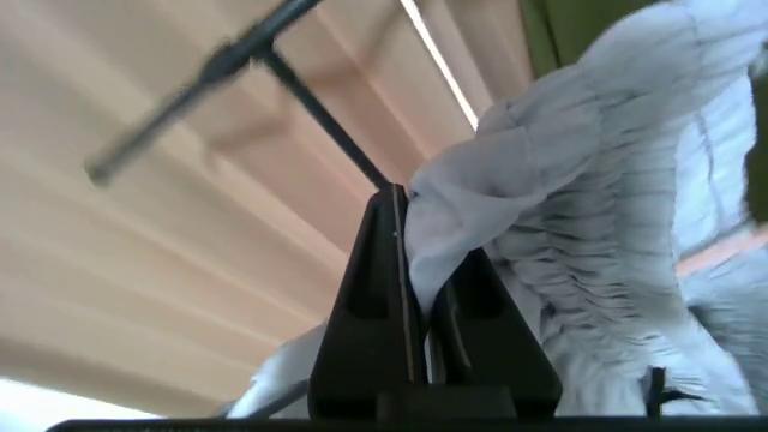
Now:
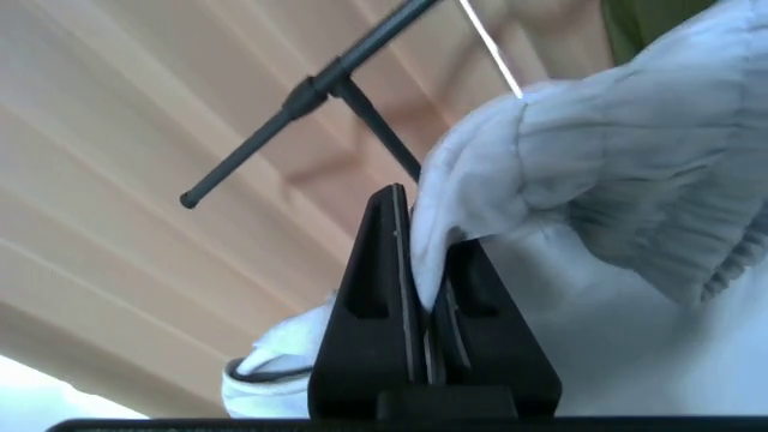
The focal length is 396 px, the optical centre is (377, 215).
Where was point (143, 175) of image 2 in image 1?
[37, 144]
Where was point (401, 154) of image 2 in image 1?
[328, 122]
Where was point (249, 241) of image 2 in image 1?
[171, 211]
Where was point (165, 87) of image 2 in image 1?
[54, 42]
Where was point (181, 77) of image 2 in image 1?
[75, 32]
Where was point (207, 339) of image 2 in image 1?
[132, 313]
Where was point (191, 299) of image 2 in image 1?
[110, 274]
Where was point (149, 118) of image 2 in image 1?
[37, 78]
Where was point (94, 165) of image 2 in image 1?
out of view
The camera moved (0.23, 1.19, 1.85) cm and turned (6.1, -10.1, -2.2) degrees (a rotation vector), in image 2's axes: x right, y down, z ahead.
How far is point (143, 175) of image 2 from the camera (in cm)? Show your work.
Same point in image 1: (37, 144)
Lens distortion: small
Without the rotation = (37, 144) rotated by (-6.1, 10.1, 2.2) degrees = (148, 183)
Parallax in y = 183 - 175 = 8 px, too small to triangulate
Depth ~ 74.9 cm
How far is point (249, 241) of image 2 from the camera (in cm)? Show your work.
Same point in image 1: (171, 211)
Lens distortion: small
Without the rotation = (171, 211) rotated by (-6.1, 10.1, 2.2) degrees = (252, 246)
Parallax in y = 246 - 241 = 5 px, too small to triangulate
Depth ~ 84.8 cm
